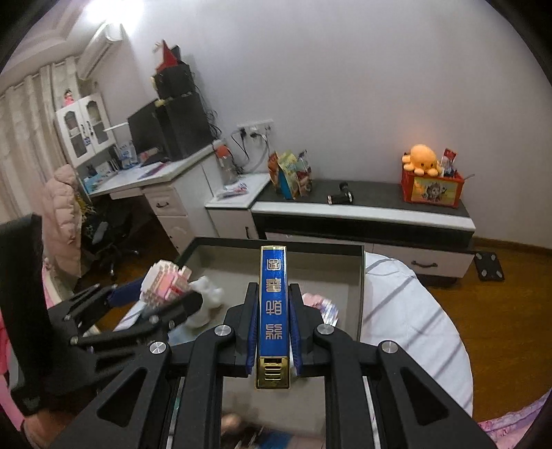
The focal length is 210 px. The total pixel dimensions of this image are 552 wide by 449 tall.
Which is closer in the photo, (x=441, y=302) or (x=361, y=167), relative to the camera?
(x=441, y=302)

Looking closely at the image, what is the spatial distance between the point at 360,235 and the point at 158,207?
1.138 metres

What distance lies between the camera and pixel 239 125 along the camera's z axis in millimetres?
1216

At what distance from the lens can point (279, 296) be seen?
0.336ft

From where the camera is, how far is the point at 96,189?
4.947 ft

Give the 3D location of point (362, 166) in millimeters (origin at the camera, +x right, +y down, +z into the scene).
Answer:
(521, -402, 1101)

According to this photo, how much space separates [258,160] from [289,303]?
133.6 cm

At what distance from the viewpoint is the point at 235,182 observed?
1.354m

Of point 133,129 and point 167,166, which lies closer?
point 167,166

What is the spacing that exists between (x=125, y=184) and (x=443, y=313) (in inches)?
63.10

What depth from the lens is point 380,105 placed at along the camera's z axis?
83.6 cm

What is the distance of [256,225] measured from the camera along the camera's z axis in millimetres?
1195

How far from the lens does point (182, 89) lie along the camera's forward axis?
94.6 centimetres

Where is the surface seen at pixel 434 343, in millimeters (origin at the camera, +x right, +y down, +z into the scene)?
(200, 131, 180)

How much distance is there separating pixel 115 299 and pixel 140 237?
230.9cm

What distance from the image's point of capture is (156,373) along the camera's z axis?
48 millimetres

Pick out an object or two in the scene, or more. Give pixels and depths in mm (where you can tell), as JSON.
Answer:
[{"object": "storage box", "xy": [276, 242]}, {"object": "striped cloth", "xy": [407, 311], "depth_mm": 227}]

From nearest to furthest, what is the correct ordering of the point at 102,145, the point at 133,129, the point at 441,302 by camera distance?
the point at 441,302 → the point at 133,129 → the point at 102,145
